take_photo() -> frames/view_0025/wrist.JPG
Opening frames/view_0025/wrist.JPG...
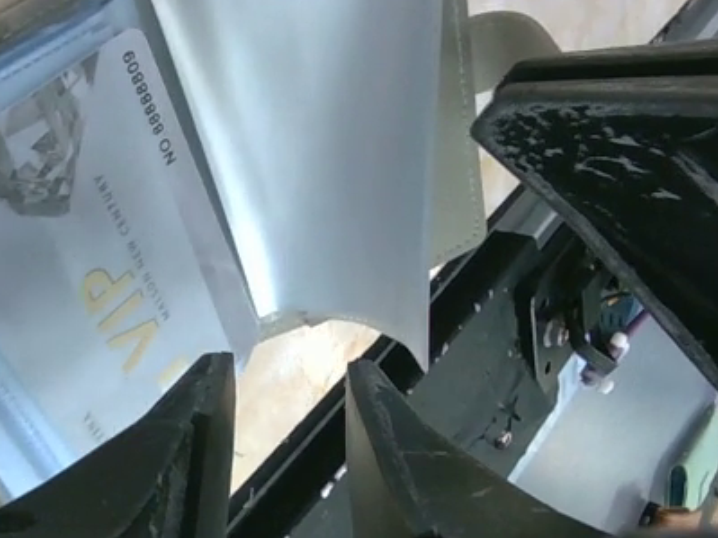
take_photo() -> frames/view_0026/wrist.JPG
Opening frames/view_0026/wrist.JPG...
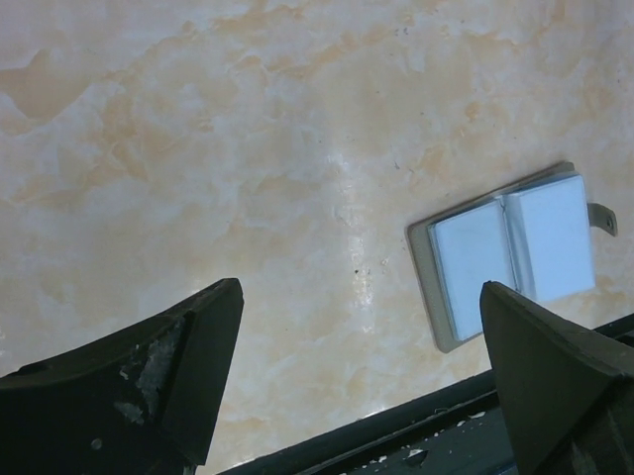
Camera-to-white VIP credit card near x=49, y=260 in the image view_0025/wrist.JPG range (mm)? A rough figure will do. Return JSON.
{"value_mm": 141}
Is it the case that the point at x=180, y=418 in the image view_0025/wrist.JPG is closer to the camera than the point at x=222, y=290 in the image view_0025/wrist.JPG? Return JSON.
{"value": true}
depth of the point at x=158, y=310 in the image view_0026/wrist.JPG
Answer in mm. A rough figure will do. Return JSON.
{"value_mm": 256}
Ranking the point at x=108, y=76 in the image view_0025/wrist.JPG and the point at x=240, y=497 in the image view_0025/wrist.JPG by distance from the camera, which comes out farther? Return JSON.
{"value": "point at x=240, y=497 in the image view_0025/wrist.JPG"}
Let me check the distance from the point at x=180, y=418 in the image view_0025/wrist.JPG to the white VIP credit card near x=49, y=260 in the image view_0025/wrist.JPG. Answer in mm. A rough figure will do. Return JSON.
{"value_mm": 54}
